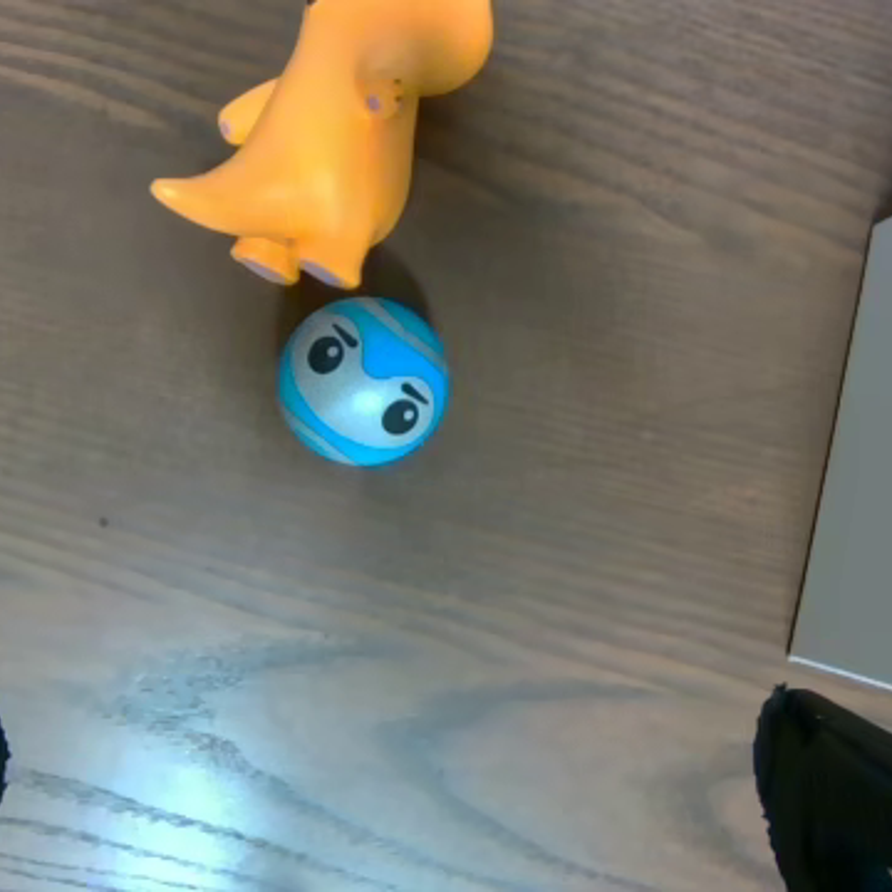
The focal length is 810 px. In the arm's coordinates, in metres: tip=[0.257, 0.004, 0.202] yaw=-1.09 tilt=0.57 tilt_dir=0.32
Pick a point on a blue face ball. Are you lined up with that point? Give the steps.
Blue face ball: pixel (360, 380)
Going straight down, the gripper lands at: (311, 596)
Gap right in the image ≈ 0.012 m
Gap up in the image ≈ 0.071 m
Image right, in the arm's axes = (cos(yaw), sin(yaw)) = (cos(-1.09), sin(-1.09)) = (0.462, -0.887)
Image up, in the arm's axes = (-sin(yaw), cos(yaw)) = (0.887, 0.462)
Move = gap right * image right + gap up * image up = 0.012 * (0.462, -0.887) + 0.071 * (0.887, 0.462) = (0.069, 0.022) m
New position = tip + move = (0.257, 0.004) + (0.069, 0.022) = (0.326, 0.026) m
Length of the move = sqrt(0.069^2 + 0.022^2) = 0.072 m
Lined up (within 0.02 m)? 0.072 >= 0.02, so no
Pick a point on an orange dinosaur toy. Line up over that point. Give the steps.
Orange dinosaur toy: pixel (306, 194)
Going straight down, the gripper lands at: (311, 596)
Gap right in the image ≈ -0.005 m
Gap up in the image ≈ 0.132 m
Image right, in the arm's axes = (cos(yaw), sin(yaw)) = (cos(-1.09), sin(-1.09)) = (0.462, -0.887)
Image up, in the arm's axes = (-sin(yaw), cos(yaw)) = (0.887, 0.462)
Move = gap right * image right + gap up * image up = -0.005 * (0.462, -0.887) + 0.132 * (0.887, 0.462) = (0.115, 0.065) m
New position = tip + move = (0.257, 0.004) + (0.115, 0.065) = (0.372, 0.069) m
Length of the move = sqrt(0.115^2 + 0.065^2) = 0.132 m
Already lined up (within 0.02 m)? 0.132 >= 0.02, so no
